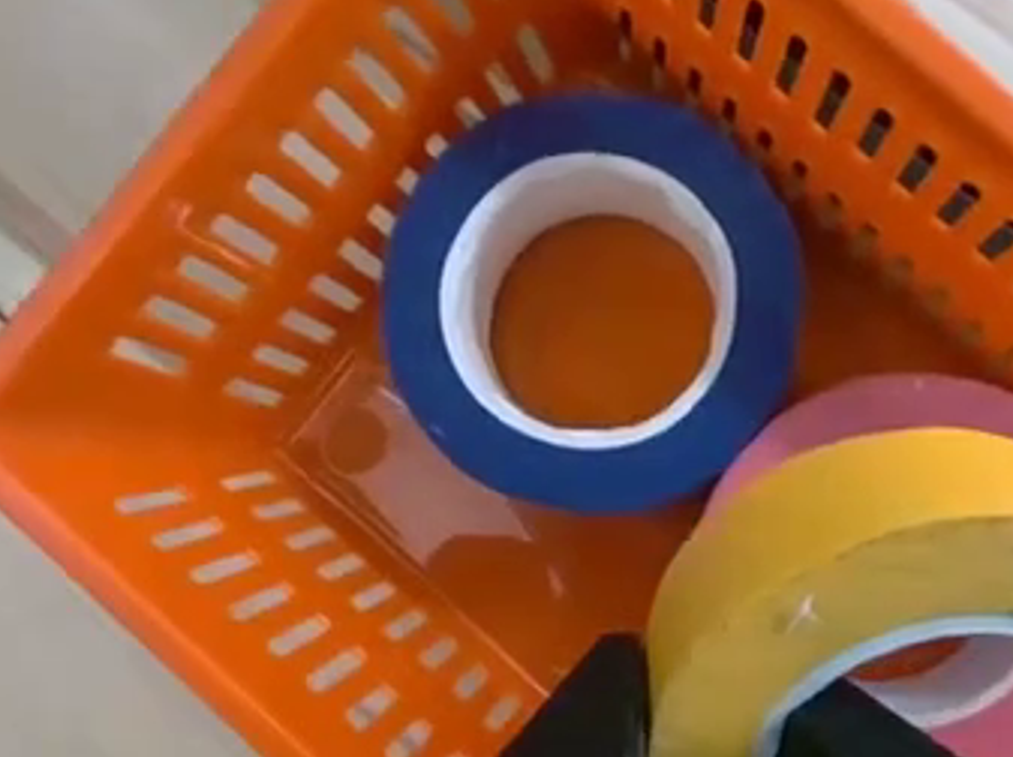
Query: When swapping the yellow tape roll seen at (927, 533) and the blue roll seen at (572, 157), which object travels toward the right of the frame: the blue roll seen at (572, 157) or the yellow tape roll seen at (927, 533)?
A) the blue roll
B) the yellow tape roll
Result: A)
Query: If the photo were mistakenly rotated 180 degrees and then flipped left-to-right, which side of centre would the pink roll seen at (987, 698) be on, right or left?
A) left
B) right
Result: B)
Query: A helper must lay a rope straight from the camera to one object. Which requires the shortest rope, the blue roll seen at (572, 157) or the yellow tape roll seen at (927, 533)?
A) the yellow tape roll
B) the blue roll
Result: A)
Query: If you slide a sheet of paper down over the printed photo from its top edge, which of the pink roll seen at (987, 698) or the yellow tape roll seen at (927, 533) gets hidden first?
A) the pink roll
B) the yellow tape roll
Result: B)
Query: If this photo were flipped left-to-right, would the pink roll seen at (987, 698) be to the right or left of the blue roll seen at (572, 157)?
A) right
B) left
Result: B)
